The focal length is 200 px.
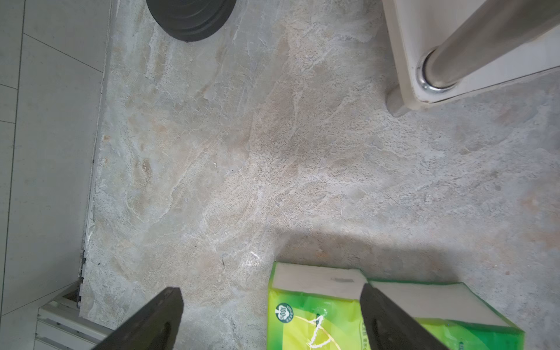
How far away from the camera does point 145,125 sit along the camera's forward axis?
249 mm

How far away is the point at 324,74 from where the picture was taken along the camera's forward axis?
212 mm

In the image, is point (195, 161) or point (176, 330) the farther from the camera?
point (195, 161)

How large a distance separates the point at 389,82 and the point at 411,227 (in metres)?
0.144

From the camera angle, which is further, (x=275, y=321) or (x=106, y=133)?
(x=106, y=133)

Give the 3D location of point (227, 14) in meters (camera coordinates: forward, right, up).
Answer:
(0.220, -0.051, 0.177)

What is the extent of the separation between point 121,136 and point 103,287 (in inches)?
7.81

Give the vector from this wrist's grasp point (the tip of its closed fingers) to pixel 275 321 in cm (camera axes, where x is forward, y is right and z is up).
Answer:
(7.3, 0.2, -6.2)

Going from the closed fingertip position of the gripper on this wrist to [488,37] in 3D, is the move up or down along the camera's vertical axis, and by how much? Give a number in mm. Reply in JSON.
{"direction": "up", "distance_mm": 116}

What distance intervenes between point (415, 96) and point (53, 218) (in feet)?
1.482

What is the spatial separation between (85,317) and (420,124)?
19.25 inches

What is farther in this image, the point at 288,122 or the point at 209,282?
the point at 209,282

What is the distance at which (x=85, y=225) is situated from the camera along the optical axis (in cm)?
31.5

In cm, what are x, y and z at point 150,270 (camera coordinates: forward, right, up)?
(25.9, -16.1, -10.9)

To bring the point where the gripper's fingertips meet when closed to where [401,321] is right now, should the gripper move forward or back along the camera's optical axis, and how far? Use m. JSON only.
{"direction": "back", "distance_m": 0.028}

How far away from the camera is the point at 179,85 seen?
0.239 m

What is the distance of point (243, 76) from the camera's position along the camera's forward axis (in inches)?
8.89

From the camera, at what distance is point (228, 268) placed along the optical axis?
242 mm

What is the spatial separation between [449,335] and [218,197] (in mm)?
237

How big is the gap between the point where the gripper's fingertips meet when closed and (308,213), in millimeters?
135

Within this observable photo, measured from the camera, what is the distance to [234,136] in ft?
0.760

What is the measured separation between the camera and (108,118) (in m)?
0.257

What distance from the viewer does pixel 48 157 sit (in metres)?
0.259

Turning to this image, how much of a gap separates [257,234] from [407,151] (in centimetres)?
18.3

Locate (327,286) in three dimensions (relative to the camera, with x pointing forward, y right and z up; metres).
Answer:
(0.179, 0.051, -0.089)

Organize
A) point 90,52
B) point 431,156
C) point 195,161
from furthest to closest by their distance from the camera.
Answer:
point 90,52, point 195,161, point 431,156

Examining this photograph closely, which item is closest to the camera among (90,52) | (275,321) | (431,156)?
(275,321)
